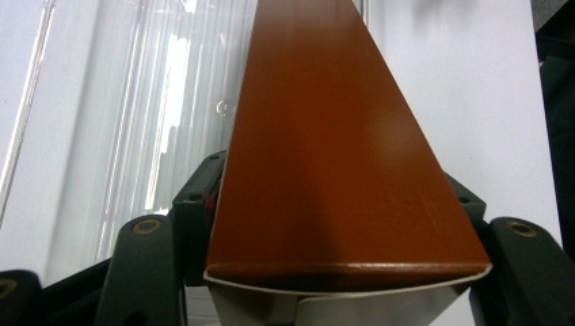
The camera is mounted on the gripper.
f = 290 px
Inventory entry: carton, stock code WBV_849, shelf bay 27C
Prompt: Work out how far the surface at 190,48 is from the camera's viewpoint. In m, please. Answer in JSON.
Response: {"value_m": 0.222}

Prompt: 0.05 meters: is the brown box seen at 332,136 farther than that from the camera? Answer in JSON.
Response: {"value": true}

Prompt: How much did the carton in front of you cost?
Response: Can't tell from the photo.

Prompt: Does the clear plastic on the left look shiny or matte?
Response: It looks shiny, with bright streaks of reflected light along it.

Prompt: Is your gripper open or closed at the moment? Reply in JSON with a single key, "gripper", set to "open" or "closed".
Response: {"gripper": "open"}

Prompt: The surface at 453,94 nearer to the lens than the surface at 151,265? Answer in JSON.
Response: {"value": false}

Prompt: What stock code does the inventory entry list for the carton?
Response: WBV_849

